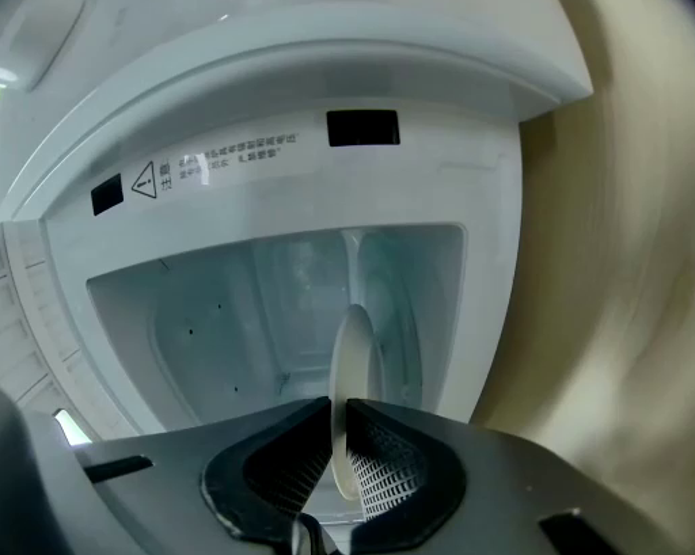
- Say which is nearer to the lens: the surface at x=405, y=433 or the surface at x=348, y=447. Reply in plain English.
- The closer one is the surface at x=405, y=433.
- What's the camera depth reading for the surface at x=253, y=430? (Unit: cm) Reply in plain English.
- Depth: 5.8 cm.
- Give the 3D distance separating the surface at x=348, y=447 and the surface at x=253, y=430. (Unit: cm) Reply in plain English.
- 6.6 cm
